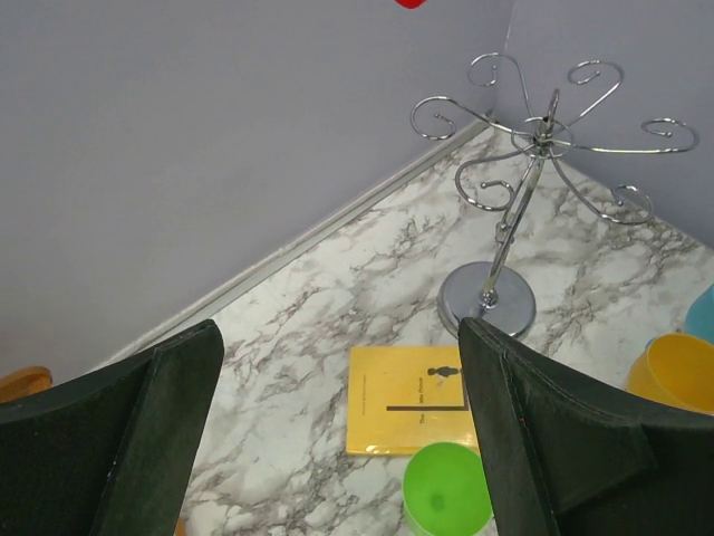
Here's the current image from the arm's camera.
Operator: I'd like the distance from the camera to pixel (83, 24). No need to be exact.
Robot: Roughly 39 centimetres
Operator: Could you work out the distance between pixel (646, 392) and pixel (686, 309)? No need to be exact.
Robot: Roughly 28 centimetres
Operator: Of pixel (646, 392) and pixel (686, 309), which one is farther from the camera?
Robot: Pixel (686, 309)
Operator: How far off is pixel (214, 32) from pixel (31, 391)? No need to be exact.
Robot: Roughly 44 centimetres
Operator: Which of the two, pixel (31, 391) or pixel (522, 170), is further from the camera?
Robot: Pixel (522, 170)
Operator: What's the depth to pixel (3, 371)? No need to be exact.
Robot: Roughly 56 centimetres
Operator: what is distance between pixel (83, 24) and pixel (522, 170)
No need to be exact.
Robot: Roughly 71 centimetres
Operator: Tell me the distance from the viewpoint to pixel (214, 32). No need to be exact.
Robot: Roughly 47 centimetres
